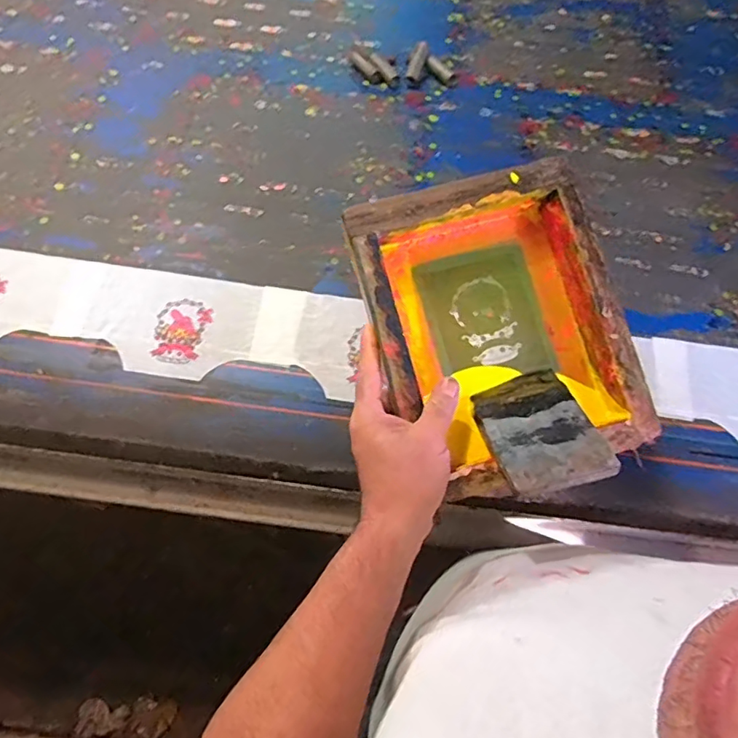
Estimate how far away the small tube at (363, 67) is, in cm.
85.6
